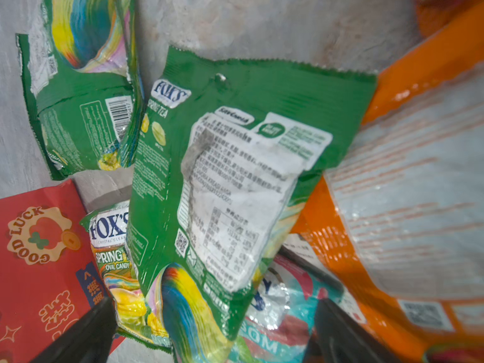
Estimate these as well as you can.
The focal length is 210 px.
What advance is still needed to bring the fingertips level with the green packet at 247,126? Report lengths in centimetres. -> approximately 3.2 cm
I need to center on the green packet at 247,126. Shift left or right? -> right
